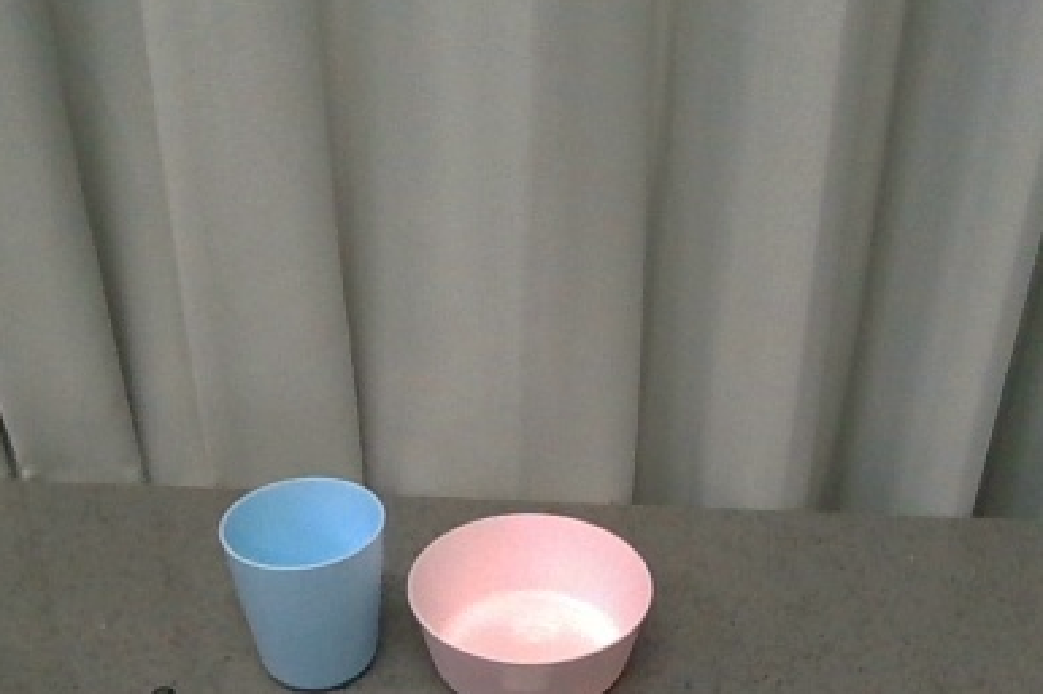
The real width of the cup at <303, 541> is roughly 7 centimeters.
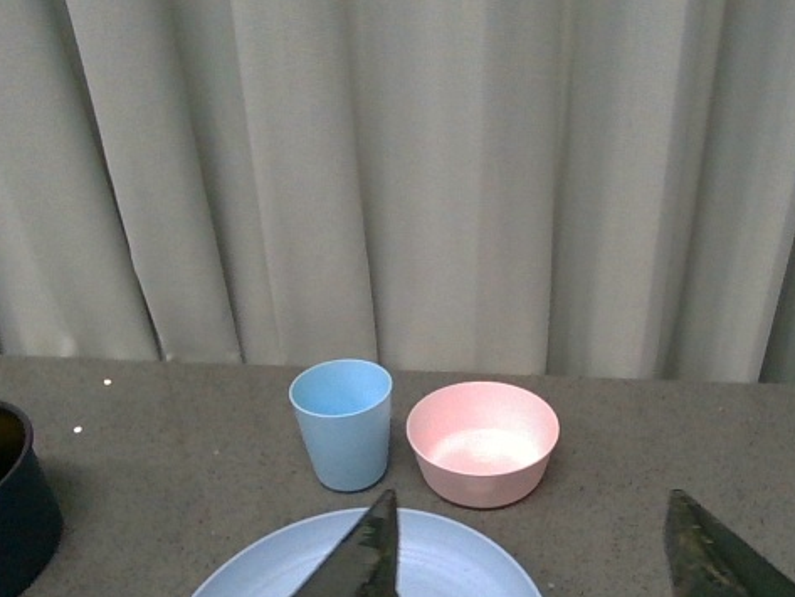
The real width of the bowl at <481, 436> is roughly 11 centimeters.
